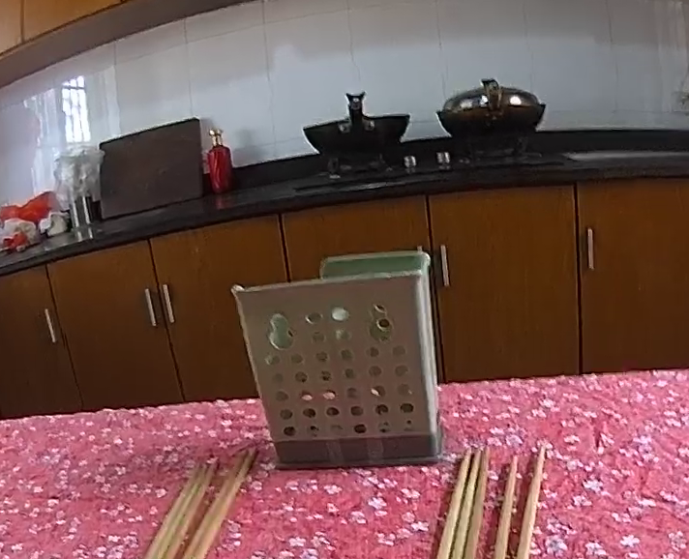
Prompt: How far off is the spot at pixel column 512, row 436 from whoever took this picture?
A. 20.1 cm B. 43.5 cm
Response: B. 43.5 cm

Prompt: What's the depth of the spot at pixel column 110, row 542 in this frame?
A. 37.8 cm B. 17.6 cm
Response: A. 37.8 cm

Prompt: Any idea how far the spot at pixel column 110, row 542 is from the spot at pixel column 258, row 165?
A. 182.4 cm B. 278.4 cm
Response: A. 182.4 cm

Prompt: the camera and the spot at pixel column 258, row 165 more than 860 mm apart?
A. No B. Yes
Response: B. Yes

